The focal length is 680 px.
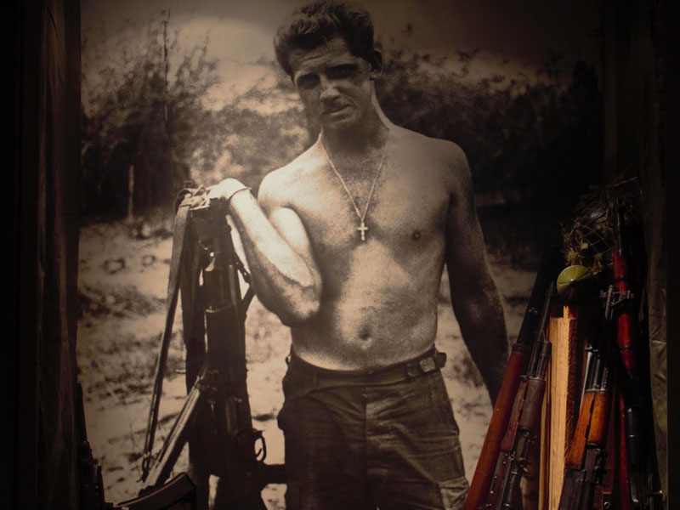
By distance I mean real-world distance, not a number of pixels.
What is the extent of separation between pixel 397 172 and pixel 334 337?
25.6 inches

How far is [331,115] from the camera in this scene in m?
2.51

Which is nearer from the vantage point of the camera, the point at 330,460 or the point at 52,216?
the point at 52,216

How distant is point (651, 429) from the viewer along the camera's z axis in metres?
2.33

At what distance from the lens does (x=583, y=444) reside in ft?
7.47

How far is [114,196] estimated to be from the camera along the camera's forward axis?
2.44 meters

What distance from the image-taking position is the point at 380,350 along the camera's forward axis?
2.46m

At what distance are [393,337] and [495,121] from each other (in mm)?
909

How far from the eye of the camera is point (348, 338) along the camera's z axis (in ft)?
8.05

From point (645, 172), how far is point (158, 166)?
1682 mm

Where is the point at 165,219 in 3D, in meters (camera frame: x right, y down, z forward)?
(-0.63, -0.13, 2.47)

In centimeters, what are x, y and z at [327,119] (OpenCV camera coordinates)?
(-5, -50, 251)

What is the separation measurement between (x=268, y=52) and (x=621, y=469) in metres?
1.93

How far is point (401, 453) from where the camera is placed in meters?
2.46

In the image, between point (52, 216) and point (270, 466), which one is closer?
point (52, 216)

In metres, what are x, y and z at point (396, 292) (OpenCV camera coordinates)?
(0.21, 0.14, 2.48)

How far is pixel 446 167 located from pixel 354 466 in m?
1.14

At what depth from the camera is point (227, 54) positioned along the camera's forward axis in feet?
8.17

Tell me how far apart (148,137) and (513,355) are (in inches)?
61.3

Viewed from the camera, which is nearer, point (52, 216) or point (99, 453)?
point (52, 216)

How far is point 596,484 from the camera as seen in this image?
2266 millimetres
